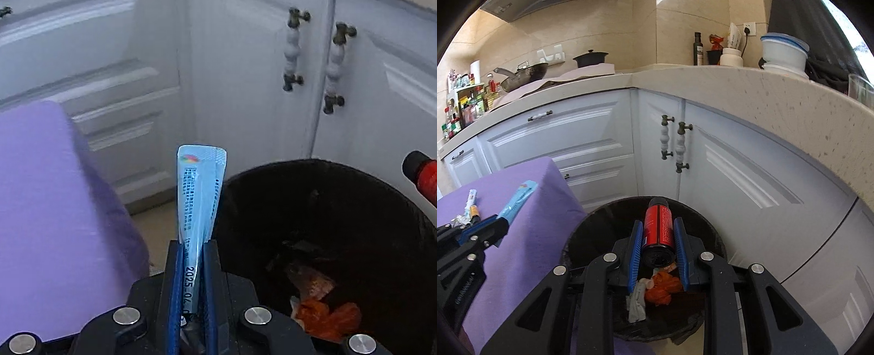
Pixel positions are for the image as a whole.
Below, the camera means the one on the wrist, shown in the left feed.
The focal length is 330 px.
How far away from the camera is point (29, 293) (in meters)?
0.165

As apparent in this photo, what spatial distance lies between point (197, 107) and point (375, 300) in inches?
23.71

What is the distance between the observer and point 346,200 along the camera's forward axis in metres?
0.370

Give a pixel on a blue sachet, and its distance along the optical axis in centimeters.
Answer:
(197, 199), 13.7 centimeters

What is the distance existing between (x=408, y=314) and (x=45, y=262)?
0.345 meters

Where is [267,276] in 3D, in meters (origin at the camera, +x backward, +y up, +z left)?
(-0.418, -0.128, -0.064)

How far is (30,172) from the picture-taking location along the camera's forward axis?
24.6 cm

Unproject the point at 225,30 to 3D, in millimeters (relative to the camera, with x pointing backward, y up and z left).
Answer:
(-570, 268, -17)

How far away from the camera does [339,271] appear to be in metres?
0.413

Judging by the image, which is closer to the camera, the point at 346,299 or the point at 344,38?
the point at 344,38

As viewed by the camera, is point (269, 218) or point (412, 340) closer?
point (412, 340)

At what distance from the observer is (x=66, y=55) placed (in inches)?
23.36

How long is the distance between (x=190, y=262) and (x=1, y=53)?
628mm

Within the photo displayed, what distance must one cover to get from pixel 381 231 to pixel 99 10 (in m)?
0.615

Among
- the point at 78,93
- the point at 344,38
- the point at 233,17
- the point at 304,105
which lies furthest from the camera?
the point at 78,93

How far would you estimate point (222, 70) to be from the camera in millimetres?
636

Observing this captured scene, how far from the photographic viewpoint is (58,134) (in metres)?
0.285

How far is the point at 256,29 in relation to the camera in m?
0.493
